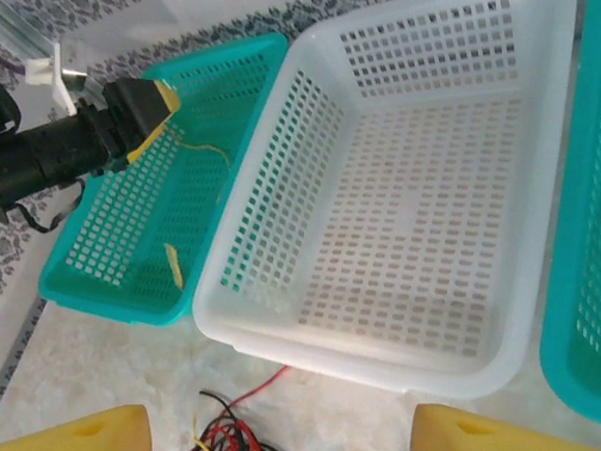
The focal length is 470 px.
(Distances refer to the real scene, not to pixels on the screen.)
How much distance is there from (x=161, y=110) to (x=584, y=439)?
436 mm

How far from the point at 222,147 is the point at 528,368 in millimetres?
468

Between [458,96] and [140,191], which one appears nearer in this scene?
[458,96]

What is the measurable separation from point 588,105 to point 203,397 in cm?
42.2

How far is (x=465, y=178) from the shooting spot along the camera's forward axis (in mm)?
447

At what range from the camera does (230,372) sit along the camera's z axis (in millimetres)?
479

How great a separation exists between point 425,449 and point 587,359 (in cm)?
24.4

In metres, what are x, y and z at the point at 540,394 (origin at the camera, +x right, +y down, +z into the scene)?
(0.175, 0.123, 0.340)

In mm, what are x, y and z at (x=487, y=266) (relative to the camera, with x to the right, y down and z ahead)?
(156, 35, 398)

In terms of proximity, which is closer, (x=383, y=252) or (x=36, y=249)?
(x=383, y=252)

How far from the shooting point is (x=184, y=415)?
481mm

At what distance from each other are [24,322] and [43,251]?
12.4 centimetres

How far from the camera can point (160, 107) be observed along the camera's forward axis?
45.0cm

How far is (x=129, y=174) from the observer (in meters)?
0.63

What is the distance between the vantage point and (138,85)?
17.07 inches

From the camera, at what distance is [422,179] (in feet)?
1.54

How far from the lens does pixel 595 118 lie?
0.31 metres

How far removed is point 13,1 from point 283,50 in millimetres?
458

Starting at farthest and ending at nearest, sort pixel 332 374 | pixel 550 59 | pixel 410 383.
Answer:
pixel 550 59, pixel 332 374, pixel 410 383

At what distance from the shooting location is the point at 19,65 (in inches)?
29.03

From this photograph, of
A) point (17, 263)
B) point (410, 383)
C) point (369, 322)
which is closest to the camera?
point (410, 383)

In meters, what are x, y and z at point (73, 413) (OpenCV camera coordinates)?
(-0.286, 0.237, 0.563)

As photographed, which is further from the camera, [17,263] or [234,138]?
[17,263]
